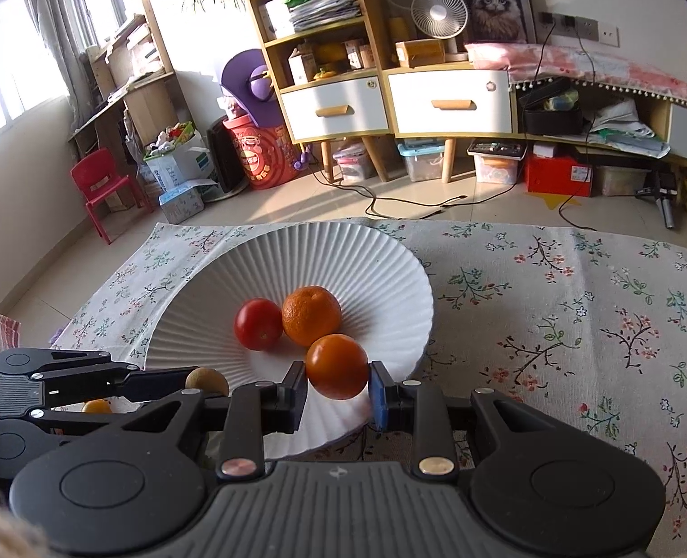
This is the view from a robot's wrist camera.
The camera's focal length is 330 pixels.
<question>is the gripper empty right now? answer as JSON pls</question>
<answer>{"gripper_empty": false}</answer>
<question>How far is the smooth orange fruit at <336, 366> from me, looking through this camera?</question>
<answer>131 millimetres</answer>
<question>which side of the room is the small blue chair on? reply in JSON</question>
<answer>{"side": "left", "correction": "the small chair is red, not blue"}</answer>
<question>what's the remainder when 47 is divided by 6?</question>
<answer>The remainder is 5.</answer>
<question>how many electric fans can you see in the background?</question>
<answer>There is one electric fan.</answer>
